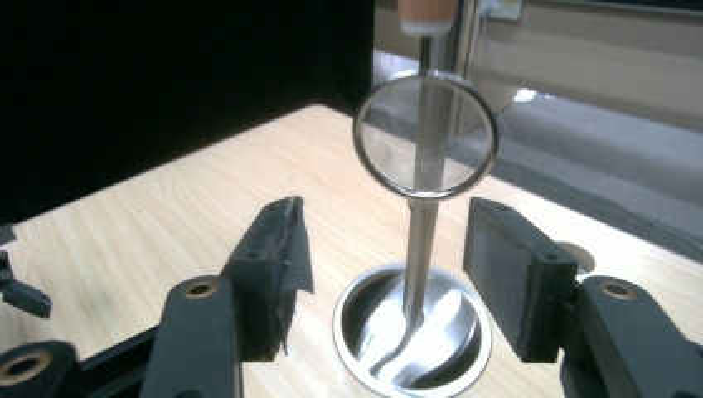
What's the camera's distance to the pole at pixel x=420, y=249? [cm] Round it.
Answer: From the lens, the pole at pixel x=420, y=249 is about 27 cm away.
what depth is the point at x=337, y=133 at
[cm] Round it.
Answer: Measured from the camera, the point at x=337, y=133 is 65 cm away.
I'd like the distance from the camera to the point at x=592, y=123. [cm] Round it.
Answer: The camera is separated from the point at x=592, y=123 by 213 cm.
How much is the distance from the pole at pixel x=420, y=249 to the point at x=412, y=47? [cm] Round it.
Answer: The estimated distance from the point at x=412, y=47 to the pole at pixel x=420, y=249 is 198 cm.
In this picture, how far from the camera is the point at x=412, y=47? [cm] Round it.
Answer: Seen from the camera, the point at x=412, y=47 lies at a depth of 201 cm.
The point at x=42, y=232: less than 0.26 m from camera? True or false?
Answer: false
